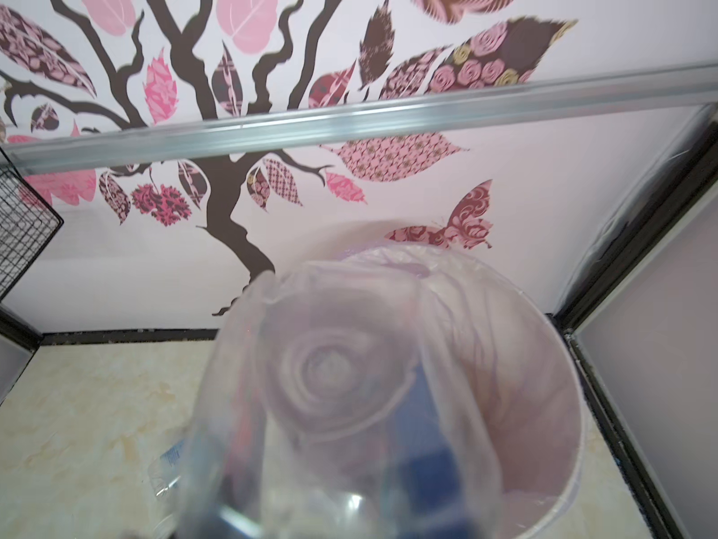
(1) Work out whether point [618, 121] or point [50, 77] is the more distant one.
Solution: point [618, 121]
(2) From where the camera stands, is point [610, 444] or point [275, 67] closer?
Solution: point [275, 67]
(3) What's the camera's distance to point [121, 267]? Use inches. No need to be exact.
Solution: 21 inches
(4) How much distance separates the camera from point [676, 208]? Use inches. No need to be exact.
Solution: 18 inches
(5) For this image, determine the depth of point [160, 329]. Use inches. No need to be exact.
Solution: 26 inches
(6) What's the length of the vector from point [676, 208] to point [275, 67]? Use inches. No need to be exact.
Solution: 21 inches
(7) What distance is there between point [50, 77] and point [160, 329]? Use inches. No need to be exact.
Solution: 20 inches
